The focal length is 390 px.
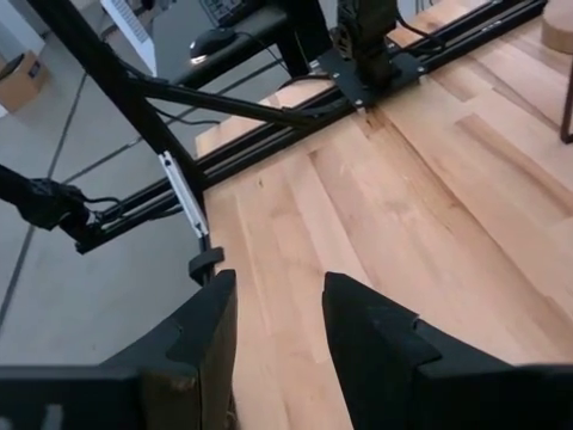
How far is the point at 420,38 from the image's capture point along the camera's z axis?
0.707m

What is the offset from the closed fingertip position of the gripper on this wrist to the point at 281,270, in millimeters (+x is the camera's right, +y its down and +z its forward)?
(-8, 57, 421)

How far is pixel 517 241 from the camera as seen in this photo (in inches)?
17.15

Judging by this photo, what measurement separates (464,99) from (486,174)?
156 millimetres

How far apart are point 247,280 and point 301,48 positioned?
705 mm

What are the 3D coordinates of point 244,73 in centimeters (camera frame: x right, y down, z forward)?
(-30.4, -99.0, 268.9)

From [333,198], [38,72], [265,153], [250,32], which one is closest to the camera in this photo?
[333,198]

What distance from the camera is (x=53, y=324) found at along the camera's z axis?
1.923 metres

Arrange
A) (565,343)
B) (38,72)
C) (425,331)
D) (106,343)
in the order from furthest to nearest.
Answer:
(38,72)
(106,343)
(565,343)
(425,331)

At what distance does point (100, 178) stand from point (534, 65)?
2.818 meters

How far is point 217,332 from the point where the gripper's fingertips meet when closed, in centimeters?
4.2

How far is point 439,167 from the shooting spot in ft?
1.763

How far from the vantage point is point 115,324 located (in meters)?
1.746

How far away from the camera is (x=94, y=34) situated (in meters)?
0.504

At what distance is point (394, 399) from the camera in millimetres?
69

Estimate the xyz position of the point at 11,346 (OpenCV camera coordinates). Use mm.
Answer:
(-1497, 719, 1935)

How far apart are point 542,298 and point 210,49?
85.0 cm

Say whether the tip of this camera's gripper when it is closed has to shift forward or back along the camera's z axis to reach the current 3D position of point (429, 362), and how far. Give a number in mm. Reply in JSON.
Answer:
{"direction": "back", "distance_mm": 48}

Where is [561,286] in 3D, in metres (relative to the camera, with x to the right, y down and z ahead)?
(0.261, 0.068, 0.393)

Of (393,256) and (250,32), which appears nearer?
(393,256)

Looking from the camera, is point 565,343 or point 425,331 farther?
point 565,343

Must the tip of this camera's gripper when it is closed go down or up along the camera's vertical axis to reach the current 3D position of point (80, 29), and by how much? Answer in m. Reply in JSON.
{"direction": "up", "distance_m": 0.269}

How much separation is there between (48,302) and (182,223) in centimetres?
91.1

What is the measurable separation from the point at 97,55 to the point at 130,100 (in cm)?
7.8

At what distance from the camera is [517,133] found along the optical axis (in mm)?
526

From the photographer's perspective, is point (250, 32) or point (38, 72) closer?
point (250, 32)

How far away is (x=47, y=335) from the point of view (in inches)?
74.19
